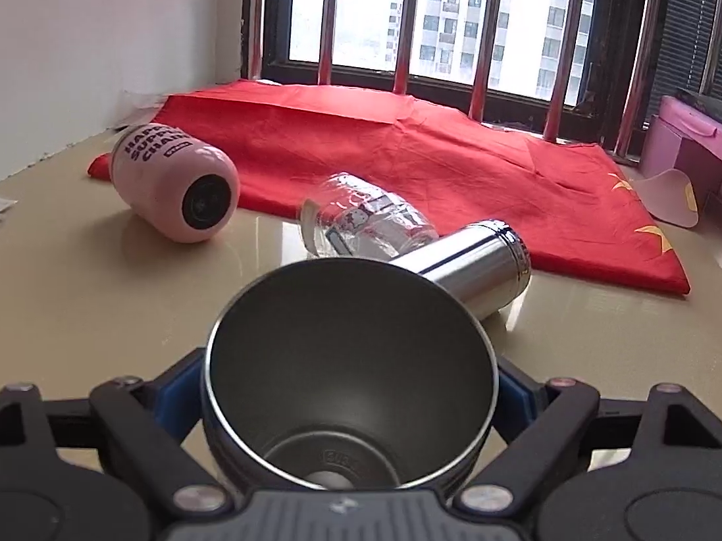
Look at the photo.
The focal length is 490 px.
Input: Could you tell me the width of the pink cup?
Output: Approximately 7.3 cm
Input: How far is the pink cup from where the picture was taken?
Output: Approximately 34.1 cm
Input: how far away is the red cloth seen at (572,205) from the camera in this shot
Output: Approximately 51.1 cm
